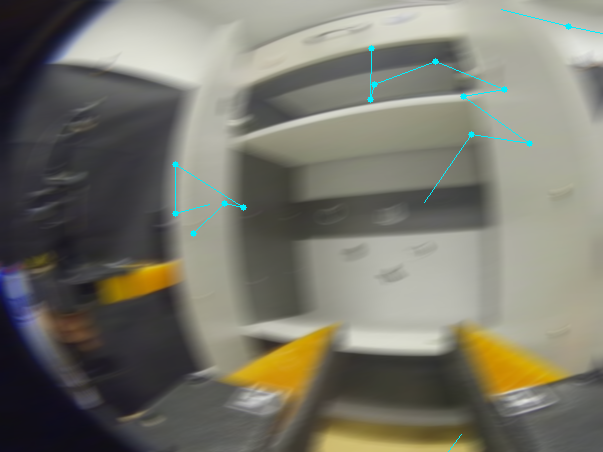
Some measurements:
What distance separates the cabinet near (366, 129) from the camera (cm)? Around 46.1 centimetres.
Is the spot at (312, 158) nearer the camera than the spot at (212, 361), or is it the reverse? The spot at (212, 361).
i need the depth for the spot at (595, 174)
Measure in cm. Around 5.6 centimetres.
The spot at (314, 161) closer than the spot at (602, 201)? No.
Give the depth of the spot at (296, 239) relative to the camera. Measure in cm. Around 72.5 centimetres.
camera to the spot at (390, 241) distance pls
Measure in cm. Around 61.1 centimetres.
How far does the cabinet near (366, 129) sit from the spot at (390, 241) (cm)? Around 30.9 centimetres.
